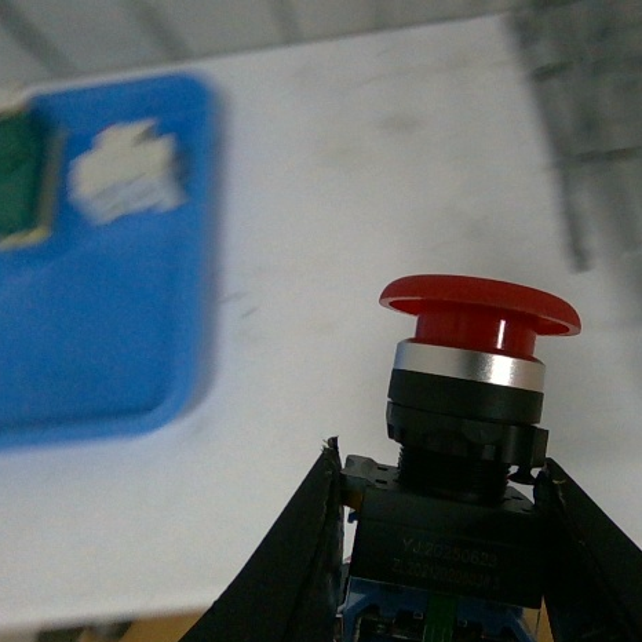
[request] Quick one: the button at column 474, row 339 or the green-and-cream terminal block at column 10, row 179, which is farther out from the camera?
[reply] the green-and-cream terminal block
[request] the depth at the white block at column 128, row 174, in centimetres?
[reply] 41.3 cm
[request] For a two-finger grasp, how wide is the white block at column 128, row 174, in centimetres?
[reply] 7.9 cm
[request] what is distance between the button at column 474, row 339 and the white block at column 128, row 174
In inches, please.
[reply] 16.0 in
